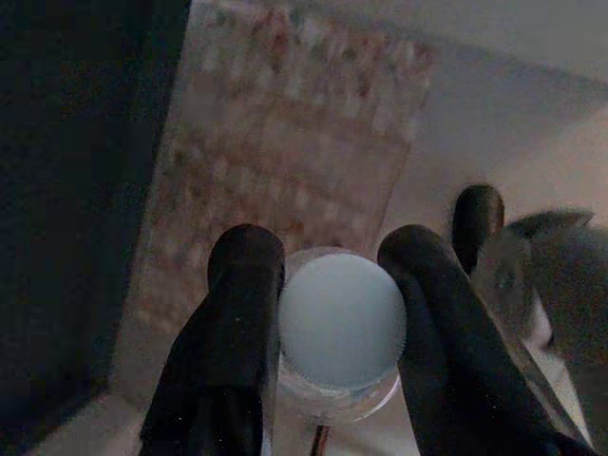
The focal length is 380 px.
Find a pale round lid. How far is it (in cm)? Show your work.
Pixel: (340, 304)
Edges: (342, 254), (342, 388)
Span in the image = 388 - 254 = 134 px
True span ~ 2.8 cm
Distance from the camera = focal length * true span / span in the image = 380 * 2.8 / 134 = 7.9 cm
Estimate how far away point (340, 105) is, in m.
0.619
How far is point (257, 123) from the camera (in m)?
0.651
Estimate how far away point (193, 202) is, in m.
0.701
